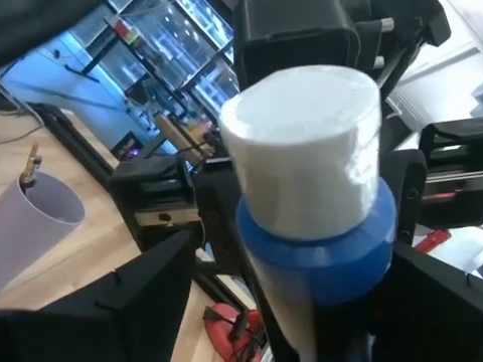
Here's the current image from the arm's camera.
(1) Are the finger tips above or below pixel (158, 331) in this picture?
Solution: In the picture, the finger tips are above pixel (158, 331).
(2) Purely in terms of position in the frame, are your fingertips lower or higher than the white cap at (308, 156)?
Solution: The fingertips are lower in the frame.
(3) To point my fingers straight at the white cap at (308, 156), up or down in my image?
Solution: Direction: up.
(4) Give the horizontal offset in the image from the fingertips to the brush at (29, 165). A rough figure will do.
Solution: About 9 in left.
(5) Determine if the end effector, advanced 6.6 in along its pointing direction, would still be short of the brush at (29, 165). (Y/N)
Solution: Y.
